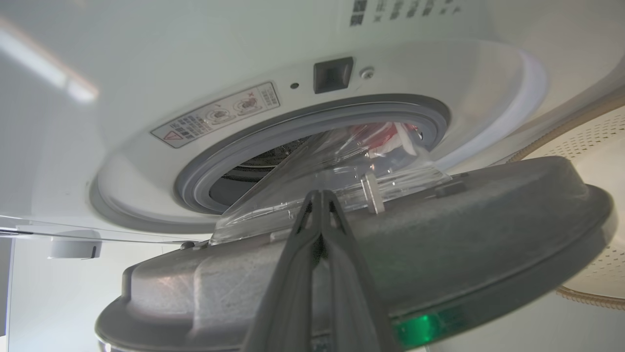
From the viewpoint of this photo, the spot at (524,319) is 19.5 inches away.
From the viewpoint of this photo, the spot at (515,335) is 20.6 inches away.
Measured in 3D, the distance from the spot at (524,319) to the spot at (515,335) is 2.2 inches.
